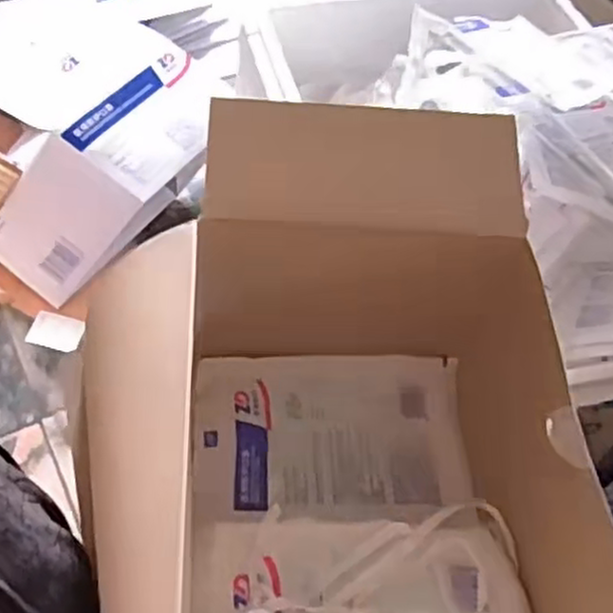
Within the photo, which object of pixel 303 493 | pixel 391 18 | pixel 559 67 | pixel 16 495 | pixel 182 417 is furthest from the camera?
pixel 391 18

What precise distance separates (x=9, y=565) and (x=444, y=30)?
596 mm

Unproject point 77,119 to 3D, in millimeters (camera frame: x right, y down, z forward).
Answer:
(-327, -267, 996)

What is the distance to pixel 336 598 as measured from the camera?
16.49 inches

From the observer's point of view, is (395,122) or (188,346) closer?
(188,346)

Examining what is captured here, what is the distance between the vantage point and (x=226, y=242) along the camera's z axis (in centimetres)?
44.5

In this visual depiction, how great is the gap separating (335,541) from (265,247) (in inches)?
6.95

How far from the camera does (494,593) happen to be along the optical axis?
431 mm

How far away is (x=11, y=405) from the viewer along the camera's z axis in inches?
34.83

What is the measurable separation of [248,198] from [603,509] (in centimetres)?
24.9

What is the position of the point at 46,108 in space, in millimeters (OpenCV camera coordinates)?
(-376, -287, 1008)

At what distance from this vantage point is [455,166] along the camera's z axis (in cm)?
42.6

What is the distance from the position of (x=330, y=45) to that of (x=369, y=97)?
98 mm

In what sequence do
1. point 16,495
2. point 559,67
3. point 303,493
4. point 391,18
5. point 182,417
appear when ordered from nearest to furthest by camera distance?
point 182,417
point 16,495
point 303,493
point 559,67
point 391,18

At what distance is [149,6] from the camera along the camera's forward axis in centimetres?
116.6

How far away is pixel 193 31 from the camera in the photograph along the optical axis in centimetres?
120.0

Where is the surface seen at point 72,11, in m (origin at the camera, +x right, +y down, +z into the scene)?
(-0.396, -0.499, 1.167)

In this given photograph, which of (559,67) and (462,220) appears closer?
(462,220)

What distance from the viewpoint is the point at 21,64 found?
3.537 ft

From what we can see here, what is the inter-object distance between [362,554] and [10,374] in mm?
632

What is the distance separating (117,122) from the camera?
0.998 m

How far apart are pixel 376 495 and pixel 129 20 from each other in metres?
0.921
